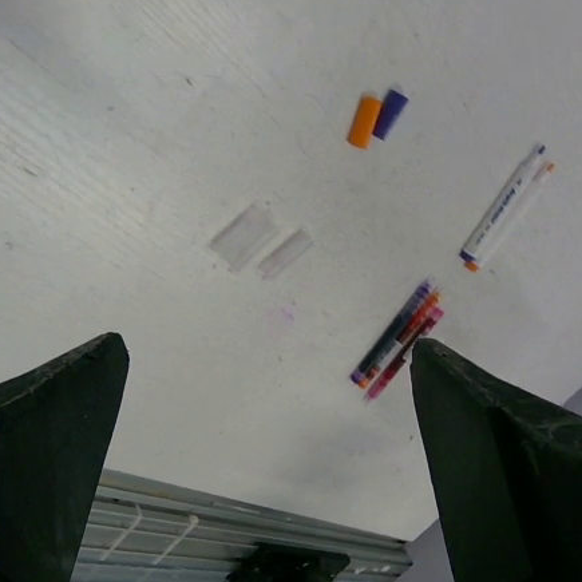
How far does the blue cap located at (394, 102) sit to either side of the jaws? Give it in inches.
I'd say 2.9 in right.
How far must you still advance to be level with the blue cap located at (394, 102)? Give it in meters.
Roughly 0.224 m ahead of the tips.
